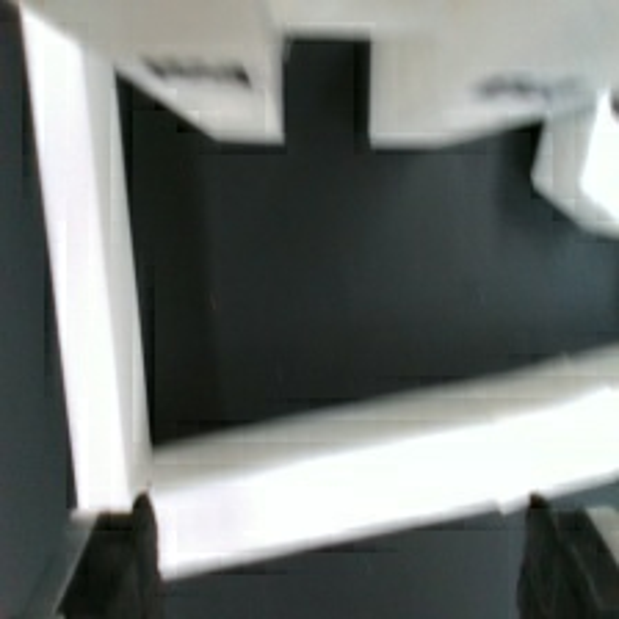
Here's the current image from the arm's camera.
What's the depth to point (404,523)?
Roughly 0.215 m from the viewpoint.
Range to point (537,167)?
0.201 m or so.
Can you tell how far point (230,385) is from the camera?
I'd estimate 0.205 m.
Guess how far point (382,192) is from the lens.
Roughly 0.201 m from the viewpoint.
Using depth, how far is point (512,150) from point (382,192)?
About 0.061 m, straight-line.
